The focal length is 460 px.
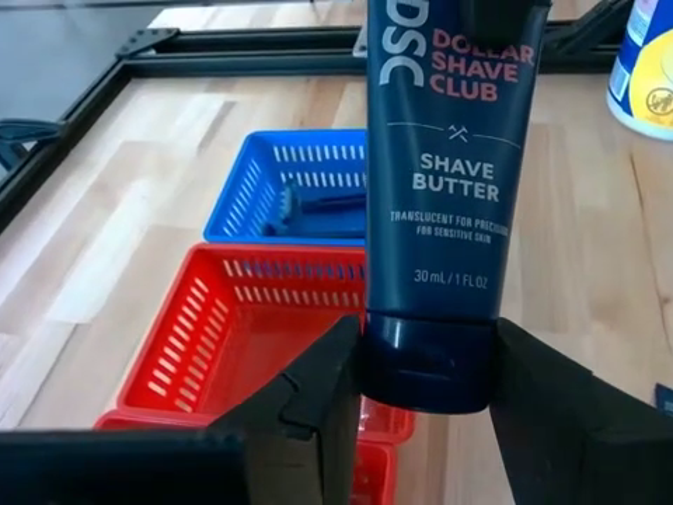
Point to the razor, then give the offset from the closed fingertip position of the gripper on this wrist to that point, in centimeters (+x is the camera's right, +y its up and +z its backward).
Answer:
[320, 208], offset (-3.3, 5.8, -28.3)

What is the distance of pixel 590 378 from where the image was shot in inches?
2.74

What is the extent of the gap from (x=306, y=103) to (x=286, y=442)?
0.497 m

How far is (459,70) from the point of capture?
3.30 inches

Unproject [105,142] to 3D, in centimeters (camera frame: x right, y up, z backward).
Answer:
(-25.1, 12.0, -52.1)

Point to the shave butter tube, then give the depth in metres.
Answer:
[439, 211], 0.087 metres

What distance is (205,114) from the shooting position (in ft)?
1.725

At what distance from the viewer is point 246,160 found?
1.177ft

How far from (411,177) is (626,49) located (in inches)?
15.48

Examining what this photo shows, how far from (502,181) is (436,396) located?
0.146ft

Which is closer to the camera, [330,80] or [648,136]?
[648,136]

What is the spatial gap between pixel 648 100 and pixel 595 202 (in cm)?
10.3

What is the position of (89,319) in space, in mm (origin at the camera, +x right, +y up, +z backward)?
(-190, -52, -368)

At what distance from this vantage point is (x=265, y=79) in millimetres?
555

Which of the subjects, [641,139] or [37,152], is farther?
[37,152]

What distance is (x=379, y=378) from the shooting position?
3.61 inches

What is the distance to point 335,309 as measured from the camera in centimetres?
32.5

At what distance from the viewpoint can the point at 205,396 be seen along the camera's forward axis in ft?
0.967

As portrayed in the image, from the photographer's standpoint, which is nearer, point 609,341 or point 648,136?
point 609,341
